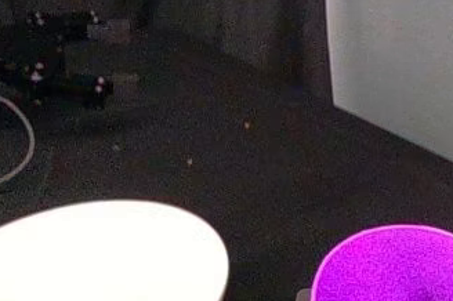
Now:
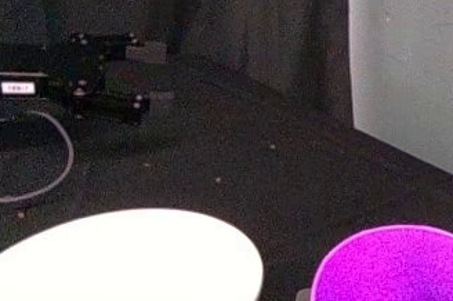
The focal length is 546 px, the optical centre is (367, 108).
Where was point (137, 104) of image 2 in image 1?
[99, 87]
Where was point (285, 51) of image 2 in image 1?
[260, 24]
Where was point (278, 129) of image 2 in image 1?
[252, 106]
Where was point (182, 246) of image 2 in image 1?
[147, 238]
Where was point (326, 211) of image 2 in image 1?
[301, 192]
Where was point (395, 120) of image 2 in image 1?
[374, 92]
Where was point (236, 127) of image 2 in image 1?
[209, 105]
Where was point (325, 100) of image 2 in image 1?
[302, 73]
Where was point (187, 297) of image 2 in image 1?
[154, 290]
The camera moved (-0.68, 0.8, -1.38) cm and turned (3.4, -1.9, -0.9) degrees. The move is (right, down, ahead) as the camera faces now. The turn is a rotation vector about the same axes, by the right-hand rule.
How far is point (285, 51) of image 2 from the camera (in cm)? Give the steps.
In image 1: (260, 24)
Lens distortion: small
Corrected for the turn = (260, 24) rotated by (-3.4, 1.9, 0.9) degrees = (280, 56)
Parallax in x = 280 − 285 = -5 px, too small to triangulate
Estimated depth ≈ 102.5 cm
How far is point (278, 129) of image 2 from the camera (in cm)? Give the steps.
In image 1: (252, 106)
Lens distortion: small
Corrected for the turn = (252, 106) rotated by (-3.4, 1.9, 0.9) degrees = (270, 137)
Parallax in x = 270 − 278 = -8 px, too small to triangulate
Estimated depth ≈ 63.8 cm
